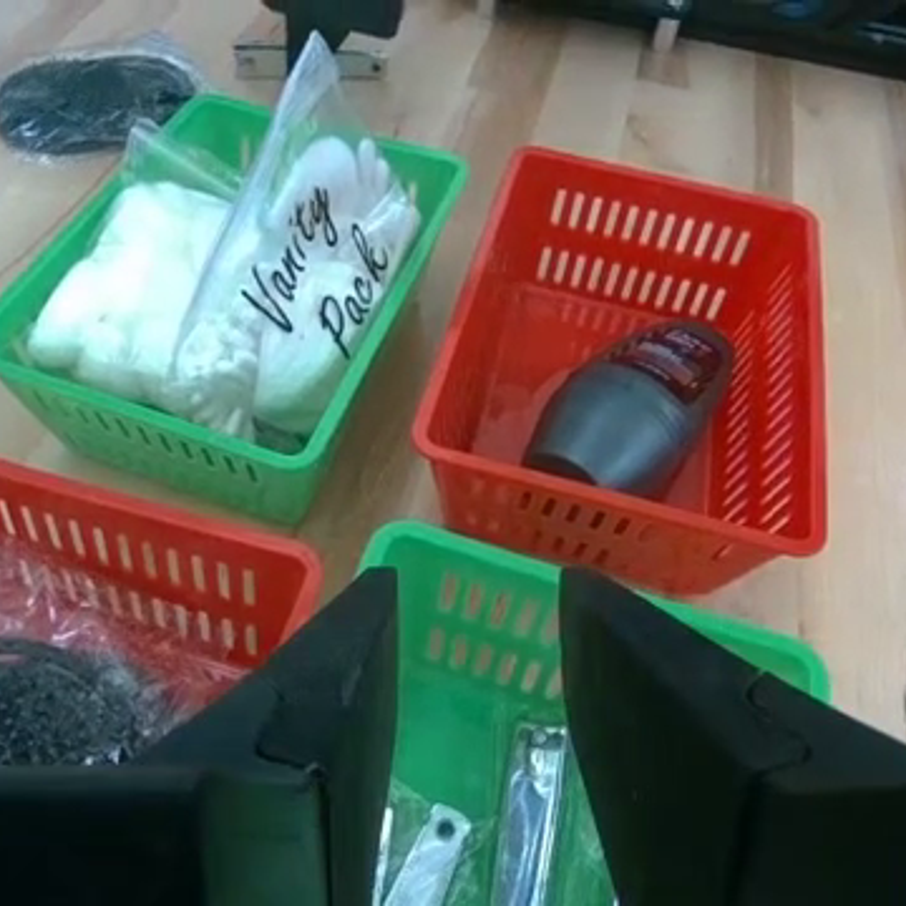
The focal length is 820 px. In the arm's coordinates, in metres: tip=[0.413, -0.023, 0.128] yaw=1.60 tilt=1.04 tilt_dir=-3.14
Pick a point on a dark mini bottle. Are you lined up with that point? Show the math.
Dark mini bottle: at (625, 416)
Going straight down, the gripper lands at: (432, 851)
Error right in the picture ≈ 0.057 m
Error up in the picture ≈ 0.114 m
Picture right, in the arm's axes = (cos(yaw), sin(yaw)) = (cos(1.60), sin(1.60)) = (-0.029, 1.000)
Picture up, in the arm's axes = (-sin(yaw), cos(yaw)) = (-1.000, -0.029)
Move = error right × picture right + error up × picture up = 0.057 × (-0.029, 1.000) + 0.114 × (-1.000, -0.029) = (-0.116, 0.054) m
Goal = tip + move = (0.413, -0.023) + (-0.116, 0.054) = (0.297, 0.031) m
Length of the move = √((-0.116)² + 0.054²) = 0.128 m
Lined up (within 0.02 m)? 0.128 ≥ 0.02, so no
